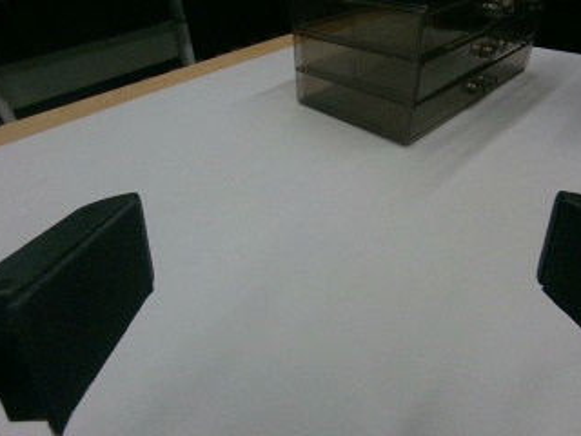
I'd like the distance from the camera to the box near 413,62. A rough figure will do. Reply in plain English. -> It's about 280 millimeters away.
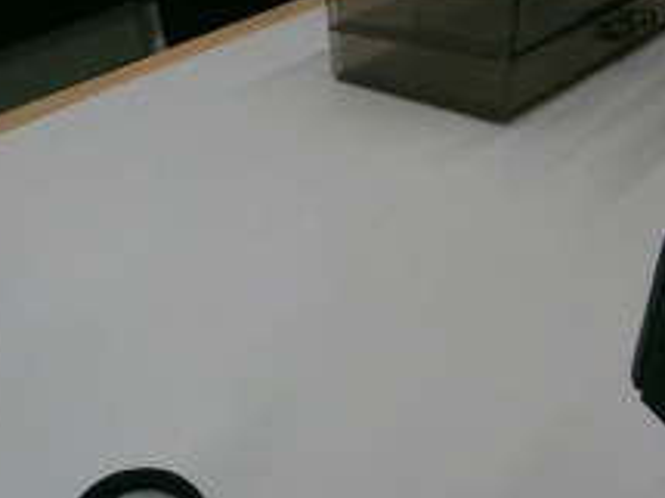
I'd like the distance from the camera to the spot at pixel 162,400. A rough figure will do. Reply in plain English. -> It's about 227 millimeters away.
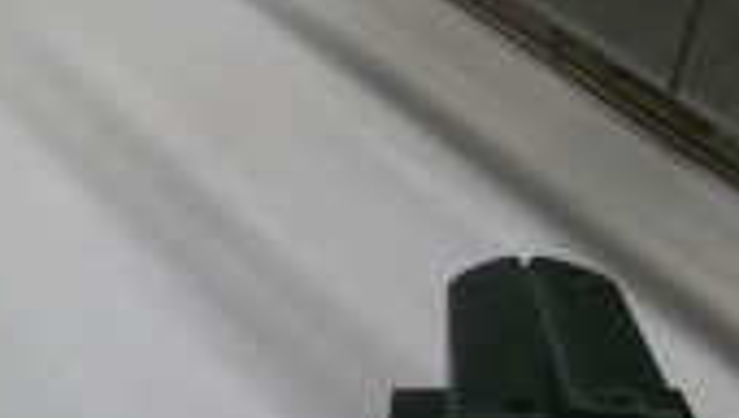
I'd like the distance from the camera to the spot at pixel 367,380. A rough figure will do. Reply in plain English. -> It's about 177 millimeters away.
